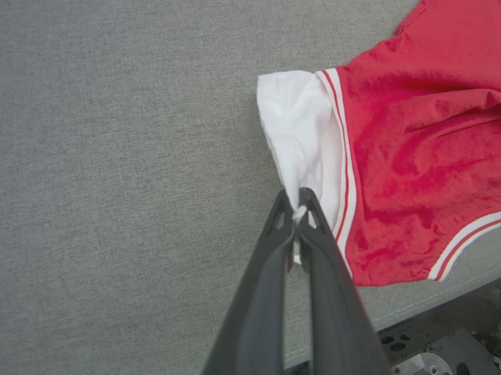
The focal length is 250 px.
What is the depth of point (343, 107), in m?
0.193
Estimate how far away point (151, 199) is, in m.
0.171
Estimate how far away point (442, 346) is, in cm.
39.7
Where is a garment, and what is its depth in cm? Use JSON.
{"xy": [448, 130], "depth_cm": 20.9}
